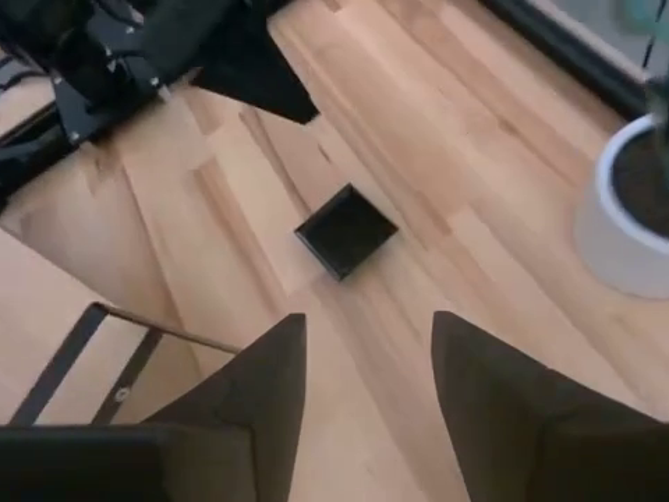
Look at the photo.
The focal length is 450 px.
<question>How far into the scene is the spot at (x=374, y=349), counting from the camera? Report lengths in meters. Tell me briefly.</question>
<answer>From where the picture was taken, the spot at (x=374, y=349) is about 0.335 meters away.</answer>
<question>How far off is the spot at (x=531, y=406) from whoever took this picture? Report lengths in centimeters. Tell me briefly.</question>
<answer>The z-distance from the camera to the spot at (x=531, y=406) is 6.3 centimeters.</answer>
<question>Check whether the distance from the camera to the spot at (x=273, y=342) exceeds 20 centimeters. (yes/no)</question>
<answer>no</answer>
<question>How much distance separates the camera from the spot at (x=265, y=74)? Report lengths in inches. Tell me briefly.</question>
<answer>The spot at (x=265, y=74) lies at roughly 9.7 inches from the camera.</answer>
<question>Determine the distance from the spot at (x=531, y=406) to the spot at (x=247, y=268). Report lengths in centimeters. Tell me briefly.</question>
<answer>From the spot at (x=531, y=406) to the spot at (x=247, y=268) it is 34.5 centimeters.</answer>
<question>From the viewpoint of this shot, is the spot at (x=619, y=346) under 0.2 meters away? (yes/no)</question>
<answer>no</answer>
